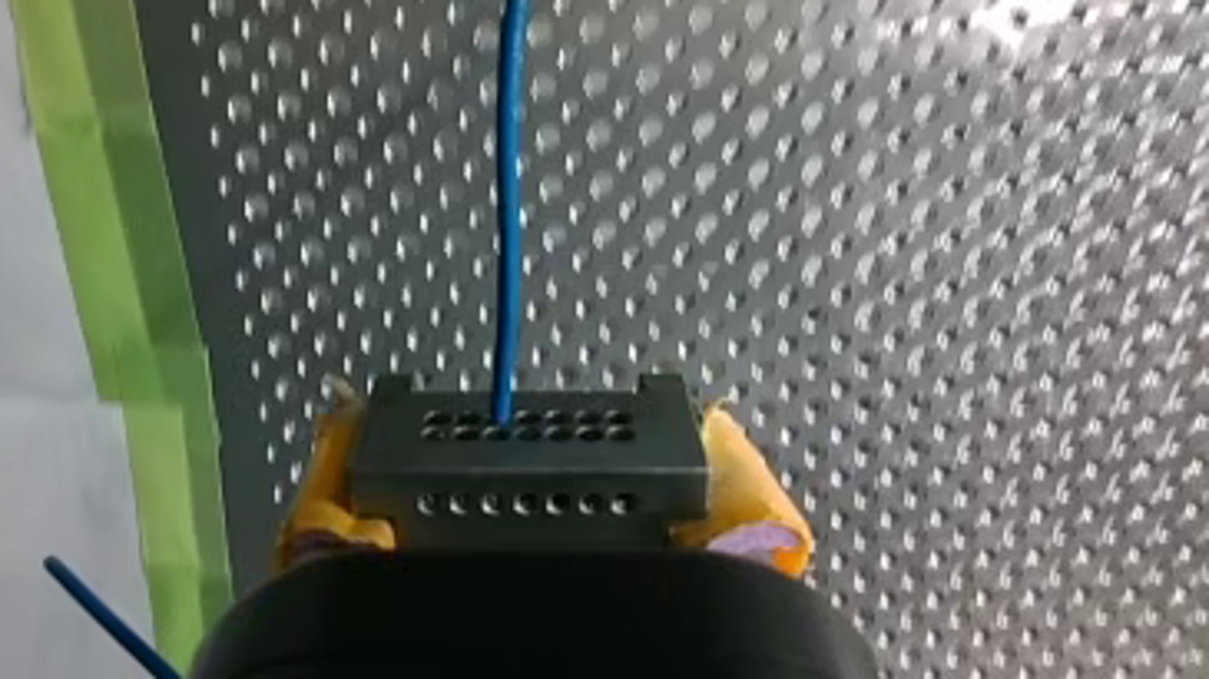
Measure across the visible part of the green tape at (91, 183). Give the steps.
Actual size ~ 4.9 cm
Edge pixels: (72, 278), (182, 255)
Size in pixels = sqrt((182 - 72)**2 + (278 - 255)**2) = 112 px
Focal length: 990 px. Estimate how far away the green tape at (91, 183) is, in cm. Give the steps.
Depth = focal length * actual size / size in pixels = 990 * 4.9 / 112 = 43.3 cm
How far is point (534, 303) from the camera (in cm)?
40.7
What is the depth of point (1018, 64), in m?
0.362
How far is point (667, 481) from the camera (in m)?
0.112
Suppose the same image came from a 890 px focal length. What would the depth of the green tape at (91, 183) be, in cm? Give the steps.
Depth = focal length * actual size / size in pixels = 890 * 4.9 / 112 = 38.9 cm
